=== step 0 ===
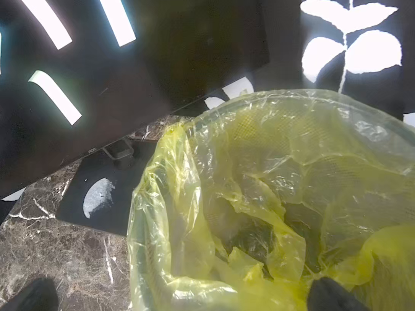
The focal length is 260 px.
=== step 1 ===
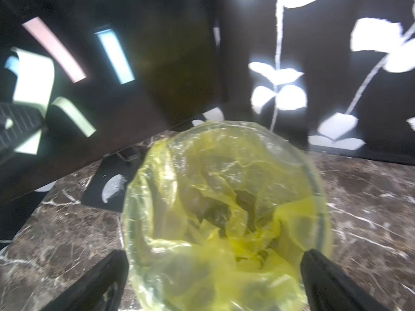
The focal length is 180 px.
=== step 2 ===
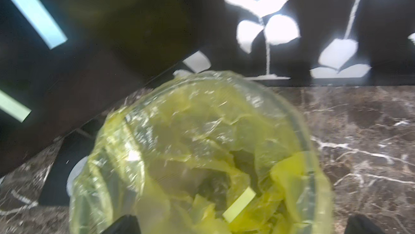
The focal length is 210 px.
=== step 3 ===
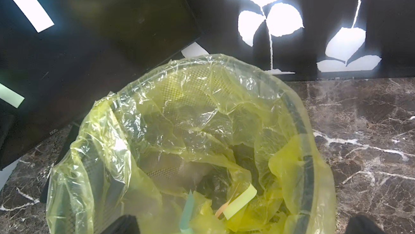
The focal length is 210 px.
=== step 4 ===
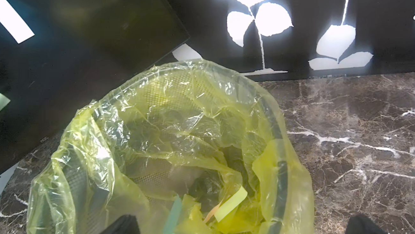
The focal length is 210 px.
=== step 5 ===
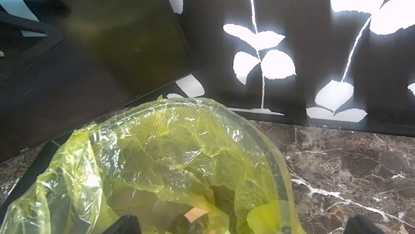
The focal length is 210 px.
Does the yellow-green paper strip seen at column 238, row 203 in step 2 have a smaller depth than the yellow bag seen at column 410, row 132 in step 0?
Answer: no
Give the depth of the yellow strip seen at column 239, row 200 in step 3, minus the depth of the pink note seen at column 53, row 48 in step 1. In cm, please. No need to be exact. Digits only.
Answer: 13
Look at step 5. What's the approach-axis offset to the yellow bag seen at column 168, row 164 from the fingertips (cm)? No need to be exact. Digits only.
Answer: 18
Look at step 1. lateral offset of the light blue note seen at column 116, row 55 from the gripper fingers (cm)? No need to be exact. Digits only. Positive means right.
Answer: -15
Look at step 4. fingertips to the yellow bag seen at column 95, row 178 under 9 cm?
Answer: no
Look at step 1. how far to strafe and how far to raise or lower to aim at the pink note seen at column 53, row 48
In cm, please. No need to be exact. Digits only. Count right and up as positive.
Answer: -22, 10
